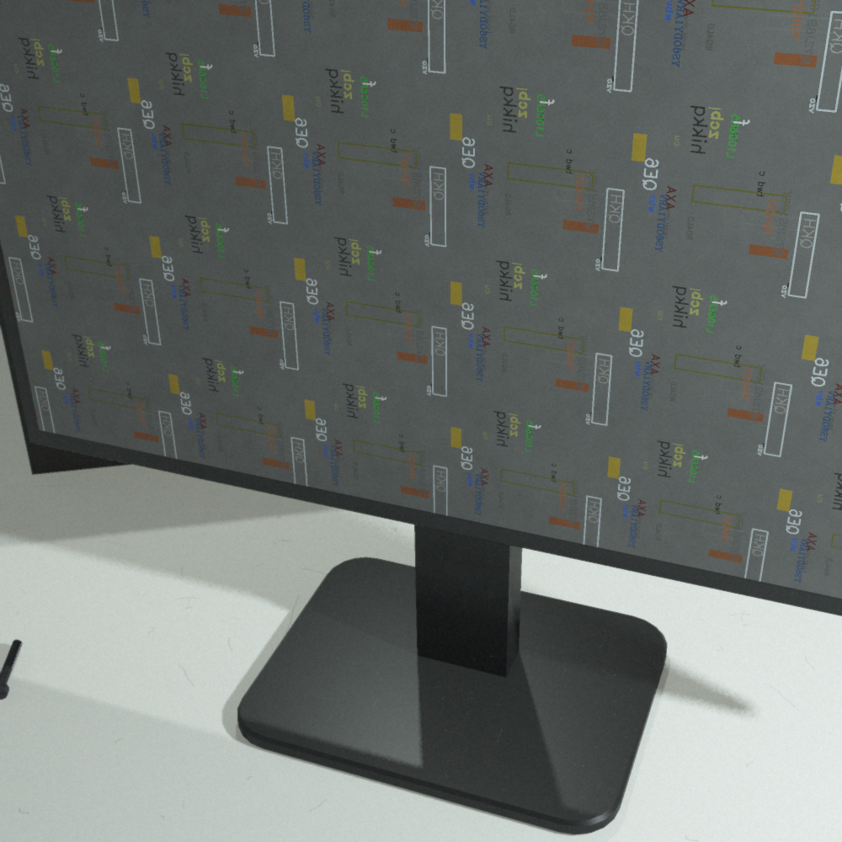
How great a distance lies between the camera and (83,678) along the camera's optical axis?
2.503 feet

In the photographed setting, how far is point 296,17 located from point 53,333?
0.249m

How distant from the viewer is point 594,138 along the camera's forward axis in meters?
0.549

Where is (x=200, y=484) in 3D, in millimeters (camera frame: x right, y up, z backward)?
(-159, -46, -930)

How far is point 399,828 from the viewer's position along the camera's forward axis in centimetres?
66.6

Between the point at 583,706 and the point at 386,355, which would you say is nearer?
the point at 386,355

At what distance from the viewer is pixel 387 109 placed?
576 mm

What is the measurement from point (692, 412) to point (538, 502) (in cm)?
10.0

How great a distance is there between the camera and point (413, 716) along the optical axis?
71.9 centimetres

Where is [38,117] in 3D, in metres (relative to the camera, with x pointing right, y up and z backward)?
(-0.192, 0.152, -0.647)

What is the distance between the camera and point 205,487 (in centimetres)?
92.8

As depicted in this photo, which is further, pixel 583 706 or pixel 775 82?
pixel 583 706

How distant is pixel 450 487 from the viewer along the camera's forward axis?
2.210 feet

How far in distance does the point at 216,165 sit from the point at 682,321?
9.23 inches

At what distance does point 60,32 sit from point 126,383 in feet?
0.637

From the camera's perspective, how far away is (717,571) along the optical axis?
641 millimetres

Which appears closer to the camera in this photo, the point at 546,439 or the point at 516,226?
the point at 516,226
